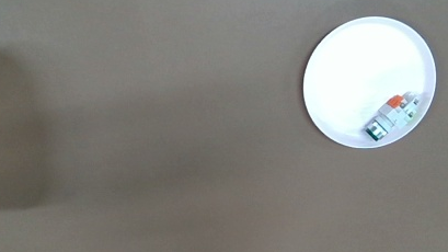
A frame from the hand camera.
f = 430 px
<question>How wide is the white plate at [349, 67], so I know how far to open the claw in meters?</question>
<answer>0.186 m</answer>
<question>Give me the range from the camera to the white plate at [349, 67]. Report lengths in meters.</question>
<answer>0.597 m</answer>
